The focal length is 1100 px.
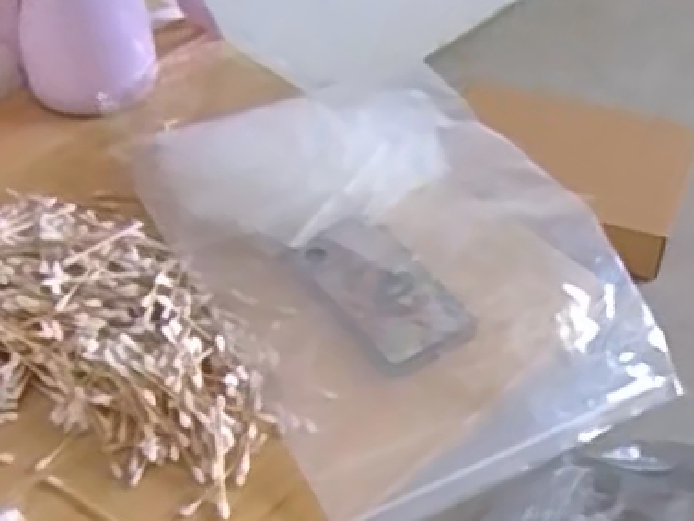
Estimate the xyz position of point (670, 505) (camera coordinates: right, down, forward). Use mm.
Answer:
(353, 268, 1172)

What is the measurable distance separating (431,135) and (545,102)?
2.522ft

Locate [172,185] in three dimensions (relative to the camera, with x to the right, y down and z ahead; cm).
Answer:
(-12.8, -5.5, 82.9)

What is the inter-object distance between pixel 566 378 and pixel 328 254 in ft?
0.621

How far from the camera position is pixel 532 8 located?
1.832 meters

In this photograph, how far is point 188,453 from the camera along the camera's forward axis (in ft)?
2.247

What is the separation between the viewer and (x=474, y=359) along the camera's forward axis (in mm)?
730

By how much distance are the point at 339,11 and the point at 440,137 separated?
0.804 meters

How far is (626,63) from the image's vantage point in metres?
1.724

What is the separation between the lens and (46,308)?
743 millimetres

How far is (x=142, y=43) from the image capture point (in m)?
0.907

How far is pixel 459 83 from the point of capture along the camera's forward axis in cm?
170.0

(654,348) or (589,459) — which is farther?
(589,459)

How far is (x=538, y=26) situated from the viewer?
5.865 ft

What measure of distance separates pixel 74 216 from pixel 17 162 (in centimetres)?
12.0

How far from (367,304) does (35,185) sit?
1.011 feet

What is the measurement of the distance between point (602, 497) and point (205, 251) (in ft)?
2.068

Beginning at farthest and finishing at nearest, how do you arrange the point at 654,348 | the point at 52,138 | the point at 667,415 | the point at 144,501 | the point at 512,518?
the point at 667,415 > the point at 512,518 > the point at 52,138 > the point at 654,348 > the point at 144,501

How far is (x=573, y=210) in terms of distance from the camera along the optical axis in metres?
0.820

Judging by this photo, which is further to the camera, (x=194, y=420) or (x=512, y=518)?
(x=512, y=518)

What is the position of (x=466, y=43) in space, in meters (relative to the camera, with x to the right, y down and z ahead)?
(0.191, -0.347, 1.760)

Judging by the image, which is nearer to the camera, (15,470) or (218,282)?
(15,470)

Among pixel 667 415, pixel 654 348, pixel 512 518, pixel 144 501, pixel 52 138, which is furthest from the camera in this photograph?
pixel 667 415
